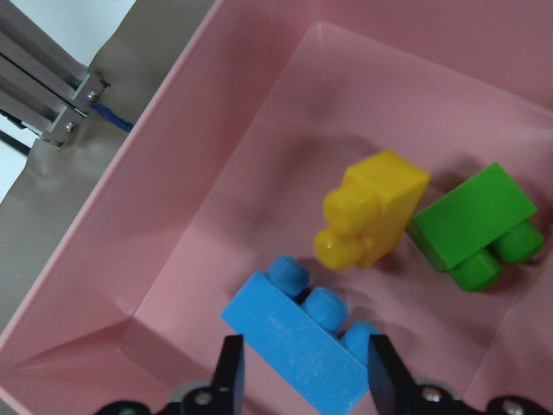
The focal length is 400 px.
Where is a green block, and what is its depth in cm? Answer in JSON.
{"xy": [482, 215], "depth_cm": 24.0}
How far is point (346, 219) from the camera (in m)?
0.212
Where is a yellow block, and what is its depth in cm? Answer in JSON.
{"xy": [373, 203], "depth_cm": 21.5}
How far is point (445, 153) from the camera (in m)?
0.284
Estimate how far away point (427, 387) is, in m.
0.120
